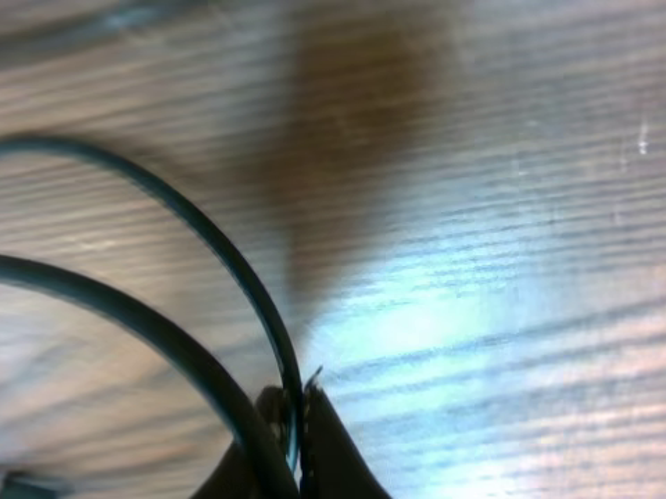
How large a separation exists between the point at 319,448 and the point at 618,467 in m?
0.110

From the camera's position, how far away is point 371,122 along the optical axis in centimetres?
9.0

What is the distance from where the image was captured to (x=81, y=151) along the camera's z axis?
9.6 cm

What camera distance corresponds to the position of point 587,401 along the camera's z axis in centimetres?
12.1

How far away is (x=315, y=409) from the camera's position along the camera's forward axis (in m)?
0.079

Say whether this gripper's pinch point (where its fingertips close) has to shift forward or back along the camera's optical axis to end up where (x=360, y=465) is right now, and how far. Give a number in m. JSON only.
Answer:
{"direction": "back", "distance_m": 0.032}

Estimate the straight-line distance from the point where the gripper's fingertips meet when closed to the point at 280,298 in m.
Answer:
0.028

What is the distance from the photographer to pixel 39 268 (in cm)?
11.2

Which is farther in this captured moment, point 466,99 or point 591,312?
point 591,312

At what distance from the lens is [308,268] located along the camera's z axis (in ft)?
0.352

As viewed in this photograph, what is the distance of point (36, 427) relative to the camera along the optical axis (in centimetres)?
14.4

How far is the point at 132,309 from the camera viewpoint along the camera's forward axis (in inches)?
4.59

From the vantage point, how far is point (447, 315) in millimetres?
111

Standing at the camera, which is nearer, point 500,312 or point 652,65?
point 652,65

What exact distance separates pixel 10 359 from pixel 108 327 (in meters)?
0.040

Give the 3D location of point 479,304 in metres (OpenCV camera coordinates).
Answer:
(0.034, 0.013, 0.109)

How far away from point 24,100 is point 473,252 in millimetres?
103

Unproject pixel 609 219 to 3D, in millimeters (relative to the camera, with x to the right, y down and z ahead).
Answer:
(57, -6, 97)

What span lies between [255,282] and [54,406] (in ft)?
0.288

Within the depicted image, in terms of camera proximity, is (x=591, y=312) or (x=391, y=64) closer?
(x=391, y=64)

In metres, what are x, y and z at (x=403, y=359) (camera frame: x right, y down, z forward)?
(0.018, 0.029, 0.119)

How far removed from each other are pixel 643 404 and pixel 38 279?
0.528 ft

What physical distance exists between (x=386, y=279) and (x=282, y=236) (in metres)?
0.026

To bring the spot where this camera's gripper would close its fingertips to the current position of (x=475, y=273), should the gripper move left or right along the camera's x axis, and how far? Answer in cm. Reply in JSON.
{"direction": "right", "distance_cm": 4.0}

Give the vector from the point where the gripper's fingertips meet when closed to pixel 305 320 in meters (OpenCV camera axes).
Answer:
(0.001, -0.016, 0.020)
